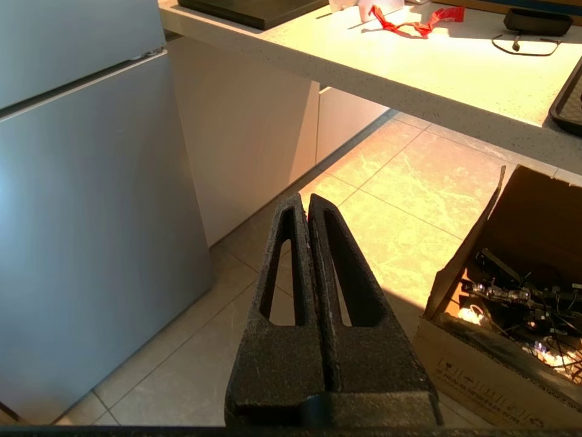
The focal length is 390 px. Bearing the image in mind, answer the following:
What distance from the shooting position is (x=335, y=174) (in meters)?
1.628

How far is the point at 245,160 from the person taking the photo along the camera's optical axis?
3.864 ft

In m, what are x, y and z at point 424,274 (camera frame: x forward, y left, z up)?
(1.285, -0.431, -0.183)

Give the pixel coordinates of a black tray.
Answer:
(571, 103)

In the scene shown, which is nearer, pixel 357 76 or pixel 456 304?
pixel 357 76

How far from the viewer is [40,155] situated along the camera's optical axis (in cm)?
64.1

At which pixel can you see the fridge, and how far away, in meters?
[34, 212], 0.676 meters

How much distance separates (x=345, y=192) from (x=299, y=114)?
1.311 ft

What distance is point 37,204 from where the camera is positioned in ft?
2.212

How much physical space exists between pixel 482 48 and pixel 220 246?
0.993 meters

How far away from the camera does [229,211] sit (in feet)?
4.036

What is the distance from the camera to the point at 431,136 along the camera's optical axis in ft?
5.837

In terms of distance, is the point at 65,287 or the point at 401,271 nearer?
the point at 65,287

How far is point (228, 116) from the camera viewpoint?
1040 mm

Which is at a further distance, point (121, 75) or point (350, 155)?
point (350, 155)

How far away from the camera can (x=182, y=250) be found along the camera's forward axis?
1035 millimetres

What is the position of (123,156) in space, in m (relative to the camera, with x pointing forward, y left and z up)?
(0.770, 0.337, 0.124)

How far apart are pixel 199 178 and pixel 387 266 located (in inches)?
26.72

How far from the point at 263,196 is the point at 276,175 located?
0.279 ft
